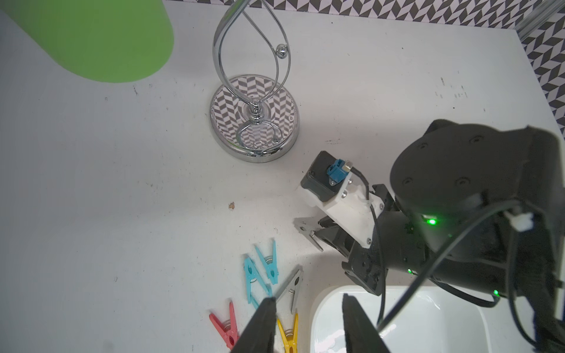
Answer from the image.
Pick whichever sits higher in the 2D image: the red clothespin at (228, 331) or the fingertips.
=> the fingertips
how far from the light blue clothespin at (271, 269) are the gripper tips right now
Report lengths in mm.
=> 207 millimeters
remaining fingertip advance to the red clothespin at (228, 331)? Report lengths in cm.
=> 8.8 centimeters
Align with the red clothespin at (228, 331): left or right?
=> left
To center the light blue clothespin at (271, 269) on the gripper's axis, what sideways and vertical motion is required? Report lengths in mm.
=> left 33 millimeters, down 145 millimeters
